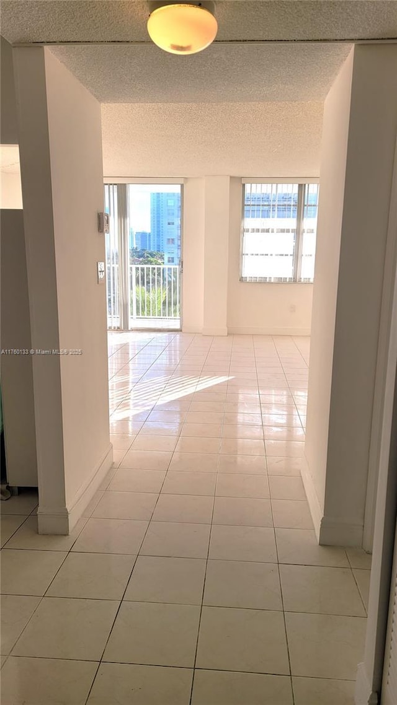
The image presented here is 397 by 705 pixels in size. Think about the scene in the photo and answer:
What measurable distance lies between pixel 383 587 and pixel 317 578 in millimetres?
794

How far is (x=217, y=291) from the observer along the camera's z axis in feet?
24.6

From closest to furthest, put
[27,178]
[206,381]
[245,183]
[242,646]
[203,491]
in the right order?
[242,646] → [27,178] → [203,491] → [206,381] → [245,183]

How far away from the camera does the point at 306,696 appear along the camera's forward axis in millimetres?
1452

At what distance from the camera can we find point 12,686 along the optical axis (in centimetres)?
148

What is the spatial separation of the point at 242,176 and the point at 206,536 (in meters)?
6.19

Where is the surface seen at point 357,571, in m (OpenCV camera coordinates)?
(0.67, 0.92, 2.04)

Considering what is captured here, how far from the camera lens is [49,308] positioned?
2.13m

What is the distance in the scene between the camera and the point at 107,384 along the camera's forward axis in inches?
118

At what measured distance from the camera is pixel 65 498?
228cm

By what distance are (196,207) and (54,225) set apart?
5.73 m

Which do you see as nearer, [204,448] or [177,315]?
[204,448]

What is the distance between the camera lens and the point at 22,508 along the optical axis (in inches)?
99.7

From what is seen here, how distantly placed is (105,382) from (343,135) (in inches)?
72.9

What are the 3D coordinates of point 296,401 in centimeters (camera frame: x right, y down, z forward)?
(89, 44, 439)

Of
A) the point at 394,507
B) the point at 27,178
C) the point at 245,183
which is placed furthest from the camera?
the point at 245,183

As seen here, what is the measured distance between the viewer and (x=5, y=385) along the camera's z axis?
99.2 inches

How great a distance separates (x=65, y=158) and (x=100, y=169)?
1.97ft

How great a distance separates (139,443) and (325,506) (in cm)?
155

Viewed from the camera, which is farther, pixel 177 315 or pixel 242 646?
pixel 177 315

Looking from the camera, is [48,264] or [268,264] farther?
[268,264]

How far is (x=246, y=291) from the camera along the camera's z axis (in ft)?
25.5

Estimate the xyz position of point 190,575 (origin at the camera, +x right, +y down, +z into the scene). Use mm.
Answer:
(-35, 920, 2002)
